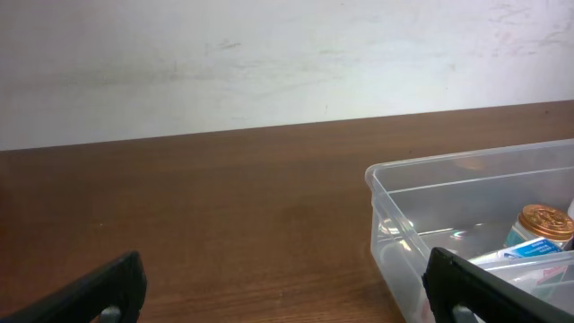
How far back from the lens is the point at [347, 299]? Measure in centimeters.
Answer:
26.9 cm
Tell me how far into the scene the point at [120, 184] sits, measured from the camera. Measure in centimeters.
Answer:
45.9 cm
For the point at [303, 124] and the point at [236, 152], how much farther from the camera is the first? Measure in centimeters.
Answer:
10.0 cm
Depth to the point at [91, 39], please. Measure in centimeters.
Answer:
52.4 cm
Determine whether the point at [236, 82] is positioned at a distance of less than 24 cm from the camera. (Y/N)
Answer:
N
